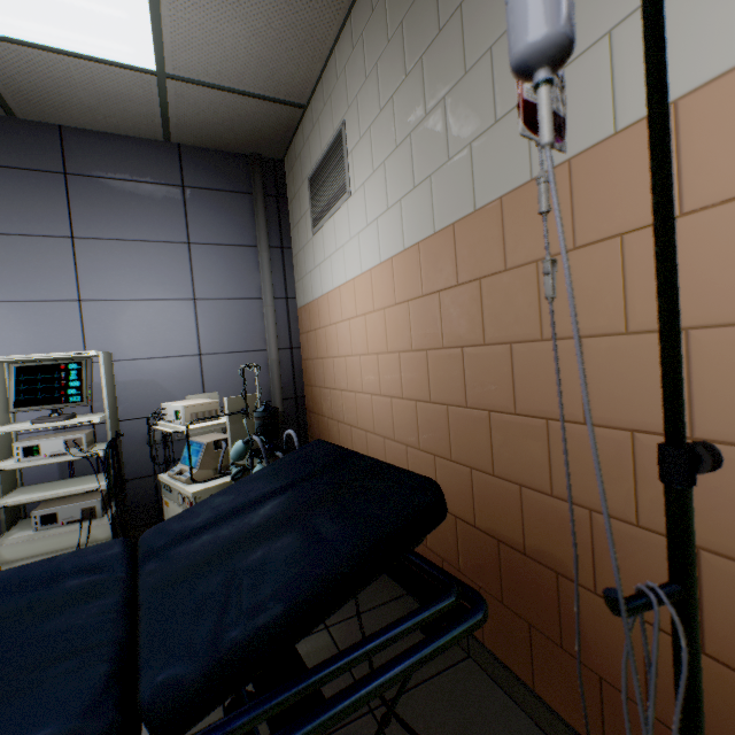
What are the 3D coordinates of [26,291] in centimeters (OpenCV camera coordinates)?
(-253, -57, 273)

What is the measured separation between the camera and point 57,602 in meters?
0.87

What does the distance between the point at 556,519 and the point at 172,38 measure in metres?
3.14

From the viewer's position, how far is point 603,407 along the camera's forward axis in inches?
39.6

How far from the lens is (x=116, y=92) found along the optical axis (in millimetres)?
2535

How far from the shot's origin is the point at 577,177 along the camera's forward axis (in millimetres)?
1018

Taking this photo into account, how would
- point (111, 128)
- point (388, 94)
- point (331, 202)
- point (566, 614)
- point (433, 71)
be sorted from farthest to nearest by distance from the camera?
point (111, 128) → point (331, 202) → point (388, 94) → point (433, 71) → point (566, 614)

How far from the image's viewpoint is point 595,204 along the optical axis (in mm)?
979

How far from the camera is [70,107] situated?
8.66ft

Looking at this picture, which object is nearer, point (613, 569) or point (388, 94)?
point (613, 569)

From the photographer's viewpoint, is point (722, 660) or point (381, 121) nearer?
point (722, 660)

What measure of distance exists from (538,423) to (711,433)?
1.47 ft

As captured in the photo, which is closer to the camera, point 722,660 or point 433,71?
point 722,660

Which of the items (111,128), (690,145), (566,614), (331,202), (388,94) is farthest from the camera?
(111,128)

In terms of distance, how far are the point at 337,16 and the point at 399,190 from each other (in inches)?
47.7

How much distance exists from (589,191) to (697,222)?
28 centimetres

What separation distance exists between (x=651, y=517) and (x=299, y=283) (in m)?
3.13

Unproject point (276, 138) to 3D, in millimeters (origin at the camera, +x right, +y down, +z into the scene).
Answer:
(-796, -1997, 3203)

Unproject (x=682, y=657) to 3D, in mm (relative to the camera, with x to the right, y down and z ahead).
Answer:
(300, 276, 350)

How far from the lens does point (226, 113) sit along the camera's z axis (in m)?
2.83

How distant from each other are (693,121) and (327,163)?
2243 millimetres

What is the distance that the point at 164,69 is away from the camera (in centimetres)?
239

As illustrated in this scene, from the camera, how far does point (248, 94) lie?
268 centimetres
